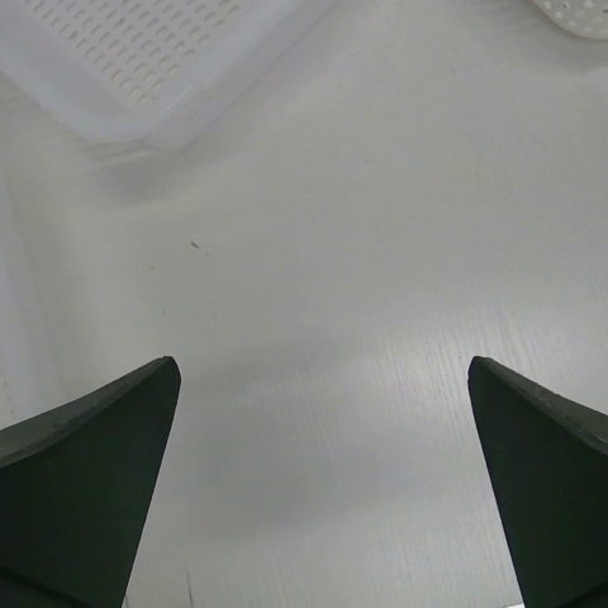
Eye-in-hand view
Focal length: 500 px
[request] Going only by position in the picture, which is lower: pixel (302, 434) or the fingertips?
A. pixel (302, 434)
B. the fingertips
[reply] A. pixel (302, 434)
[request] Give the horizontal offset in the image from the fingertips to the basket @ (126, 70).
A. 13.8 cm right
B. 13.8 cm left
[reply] B. 13.8 cm left
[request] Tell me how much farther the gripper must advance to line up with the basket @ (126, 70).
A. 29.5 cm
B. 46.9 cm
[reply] A. 29.5 cm
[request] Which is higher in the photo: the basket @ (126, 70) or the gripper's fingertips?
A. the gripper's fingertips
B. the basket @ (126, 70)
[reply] B. the basket @ (126, 70)
